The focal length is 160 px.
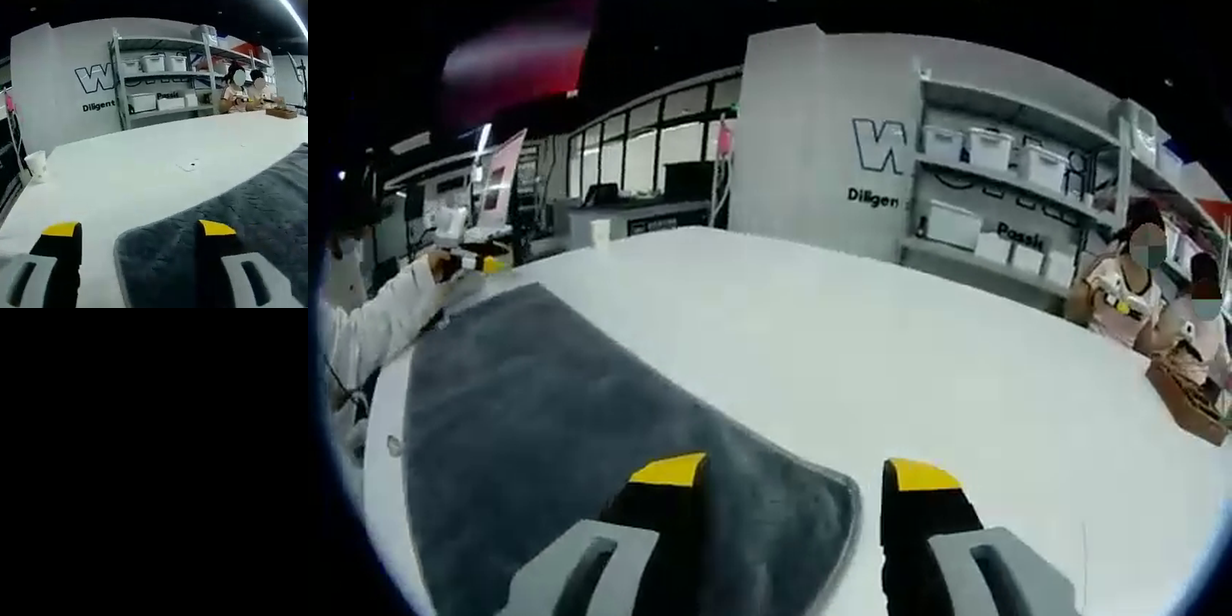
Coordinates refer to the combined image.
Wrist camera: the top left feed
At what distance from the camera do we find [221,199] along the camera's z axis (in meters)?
0.242

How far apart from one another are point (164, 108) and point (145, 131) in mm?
1593

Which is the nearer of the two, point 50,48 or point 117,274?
point 117,274

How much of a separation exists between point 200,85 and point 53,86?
273.9cm

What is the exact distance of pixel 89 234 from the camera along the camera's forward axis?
0.199m

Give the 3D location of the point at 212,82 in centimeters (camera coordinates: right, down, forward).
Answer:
(97.7, -116.7, 221.4)

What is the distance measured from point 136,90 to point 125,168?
2353 millimetres

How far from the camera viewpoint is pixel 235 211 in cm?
20.9

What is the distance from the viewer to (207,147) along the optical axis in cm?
49.0

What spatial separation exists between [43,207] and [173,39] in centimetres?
252.0

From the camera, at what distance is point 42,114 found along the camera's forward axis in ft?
6.324

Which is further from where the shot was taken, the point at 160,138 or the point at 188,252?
the point at 160,138

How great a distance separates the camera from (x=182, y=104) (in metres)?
2.490

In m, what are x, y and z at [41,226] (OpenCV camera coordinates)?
(-0.201, 0.135, 0.204)

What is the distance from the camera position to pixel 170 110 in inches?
88.31

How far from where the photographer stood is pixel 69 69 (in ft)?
6.299

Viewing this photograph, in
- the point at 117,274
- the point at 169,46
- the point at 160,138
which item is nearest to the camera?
the point at 117,274
